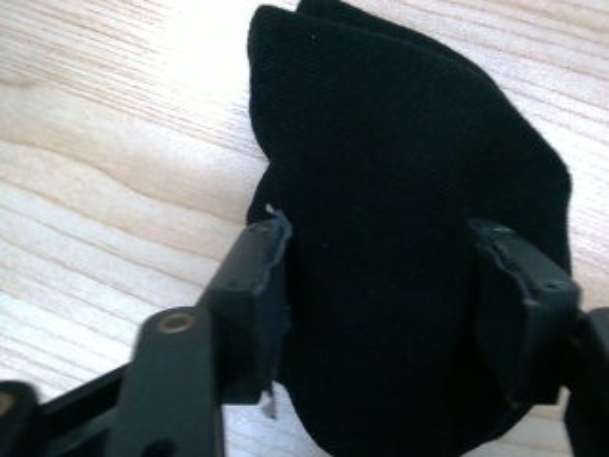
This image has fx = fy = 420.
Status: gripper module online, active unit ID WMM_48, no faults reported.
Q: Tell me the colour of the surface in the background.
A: The surface is a pale beige wood colour.
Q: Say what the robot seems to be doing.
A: gripping a folded piece of fabric
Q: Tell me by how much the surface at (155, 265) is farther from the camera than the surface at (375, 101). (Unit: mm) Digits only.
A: 41
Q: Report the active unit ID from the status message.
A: WMM_48
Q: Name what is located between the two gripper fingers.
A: a dark piece of fabric
